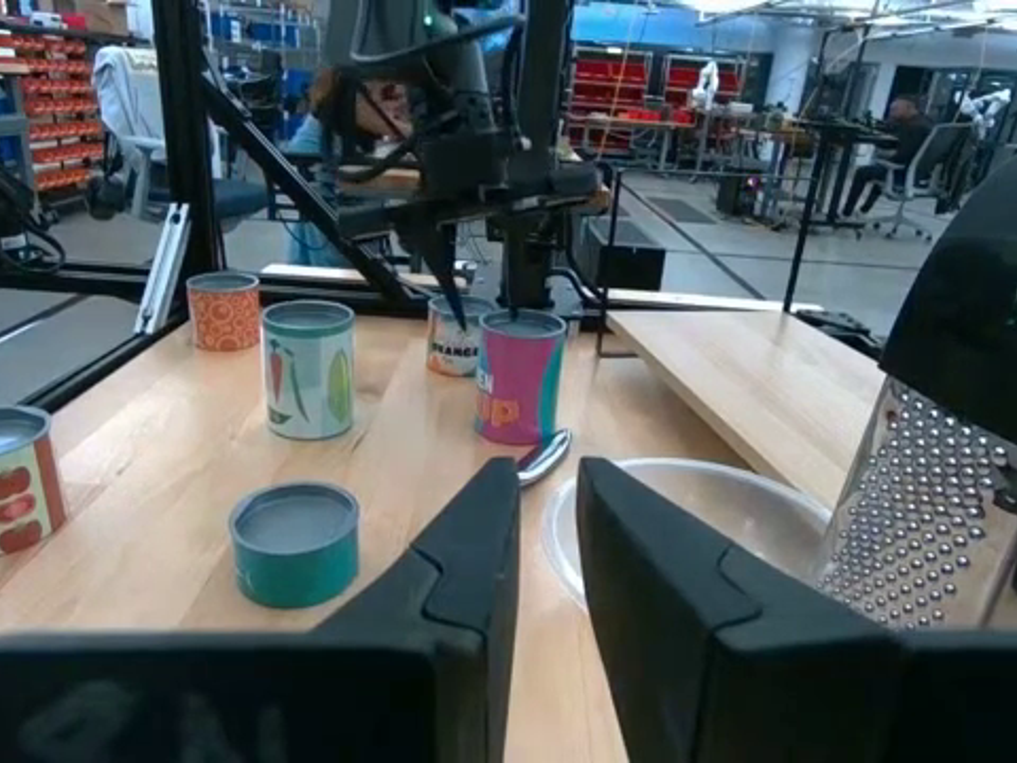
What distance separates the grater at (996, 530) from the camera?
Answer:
6.7 in.
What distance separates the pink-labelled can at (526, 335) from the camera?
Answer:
19.5 in.
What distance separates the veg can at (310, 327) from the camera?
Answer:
18.3 in.
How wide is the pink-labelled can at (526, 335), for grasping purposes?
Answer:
2.3 in.
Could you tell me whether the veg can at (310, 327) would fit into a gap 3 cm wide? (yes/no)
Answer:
No.
